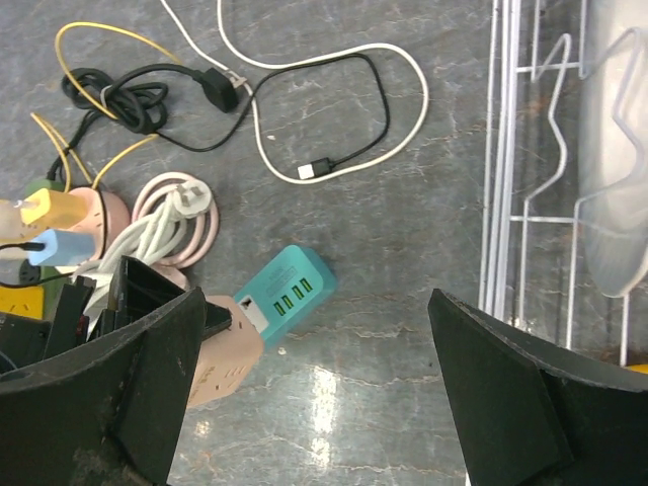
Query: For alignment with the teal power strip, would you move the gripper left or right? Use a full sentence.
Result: The teal power strip is positioned to the gripper's left.
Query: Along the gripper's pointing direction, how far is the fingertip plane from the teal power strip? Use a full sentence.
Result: The forward offset of the teal power strip from the gripper's fingertips along the gripper's axis is 10.7 centimetres.
